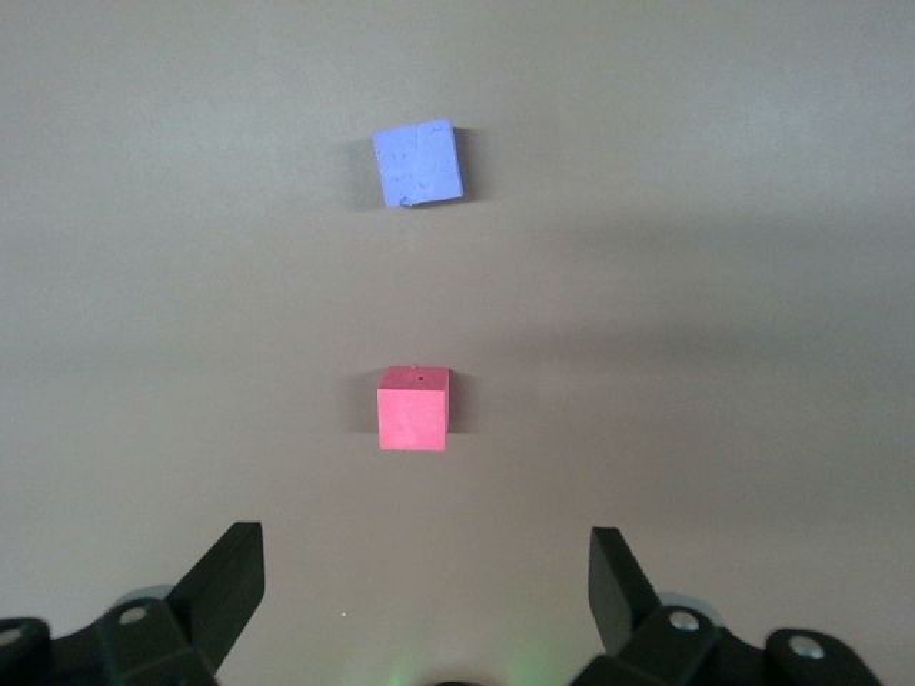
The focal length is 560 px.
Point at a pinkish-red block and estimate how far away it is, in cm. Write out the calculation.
Pixel: (411, 392)
Edge pixels: (413, 366), (413, 449)
Size in the image = 449 - 366 = 83 px
Physical size: about 8.0 cm
Distance from the camera = focal length * physical size / size in the image = 560 * 8.0 / 83 = 54.0 cm
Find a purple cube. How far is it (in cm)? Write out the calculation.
Pixel: (418, 153)
Edge pixels: (379, 170), (457, 157)
Size in the image = sqrt((457 - 379)^2 + (170 - 157)^2) = 79 px
Physical size: about 6.2 cm
Distance from the camera = focal length * physical size / size in the image = 560 * 6.2 / 79 = 43.9 cm
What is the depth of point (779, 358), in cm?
53.0
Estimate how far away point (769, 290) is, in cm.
51.1
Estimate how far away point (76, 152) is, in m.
0.498
